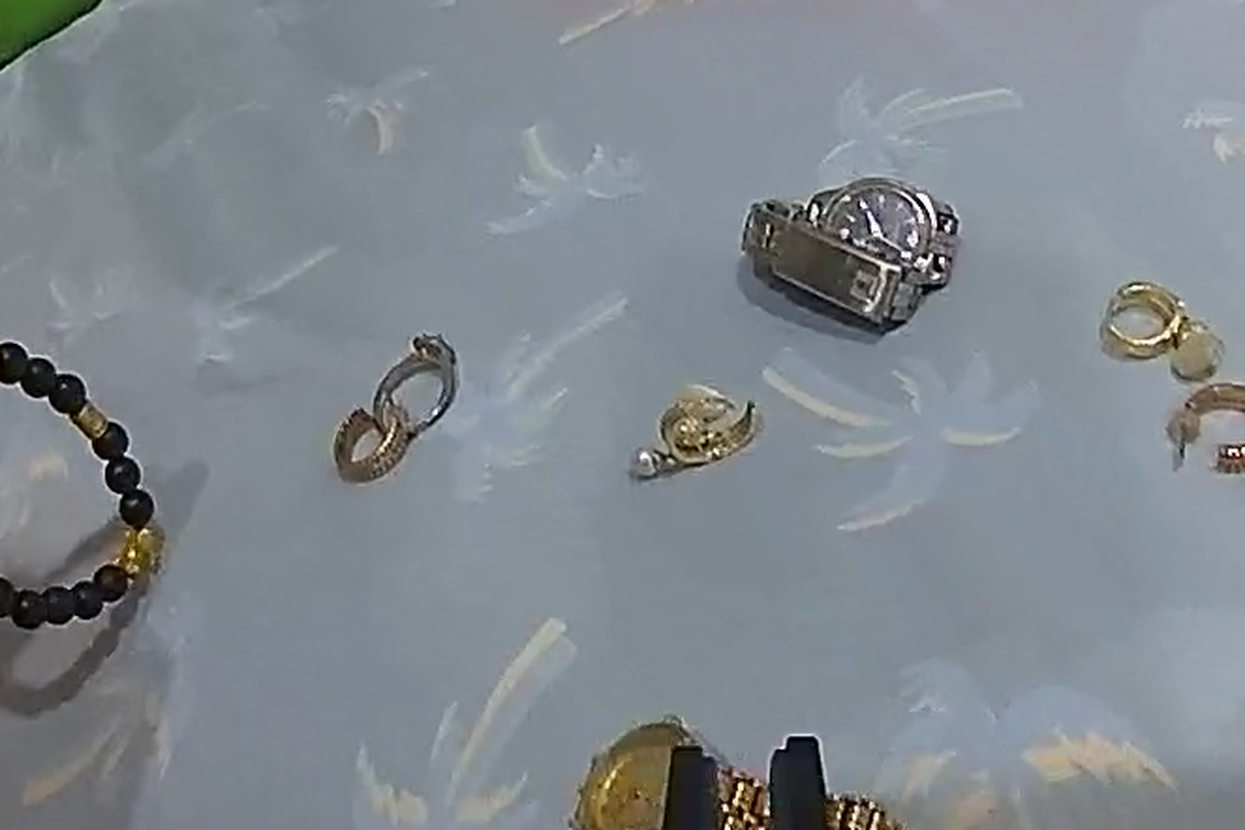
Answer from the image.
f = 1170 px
Estimate the camera's range to the pearl earring. Tell me briefly. Roughly 21.5 centimeters.
How broad is the silver watch? Tell me briefly. Around 4.1 centimeters, I'd say.
Please estimate how far the silver watch located at x=851, y=252 lies from the pearl earring located at x=705, y=430. Tell me briefly. Best guess: 4.3 centimeters.
